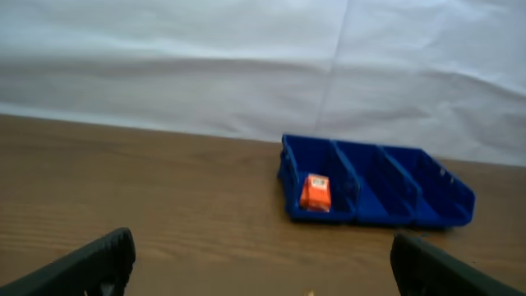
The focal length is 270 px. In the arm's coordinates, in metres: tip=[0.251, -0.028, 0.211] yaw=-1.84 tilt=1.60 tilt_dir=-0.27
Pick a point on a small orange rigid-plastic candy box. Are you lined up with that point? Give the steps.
Small orange rigid-plastic candy box: pixel (315, 200)
Spot straight below the gripper: below the image
Error right in the image ~ 0.097 m
Error up in the image ~ 0.262 m
Image right, in the arm's axes = (cos(yaw), sin(yaw)) = (cos(-1.84), sin(-1.84)) = (-0.266, -0.964)
Image up, in the arm's axes = (-sin(yaw), cos(yaw)) = (0.964, -0.266)
Move = error right * image right + error up * image up = 0.097 * (-0.266, -0.964) + 0.262 * (0.964, -0.266) = (0.227, -0.163) m
New position = tip + move = (0.251, -0.028) + (0.227, -0.163) = (0.478, -0.191) m
Distance to move = sqrt(0.227**2 + (-0.163)**2) = 0.279 m
Lined up (within 0.02 m)? 0.279 >= 0.02, so no
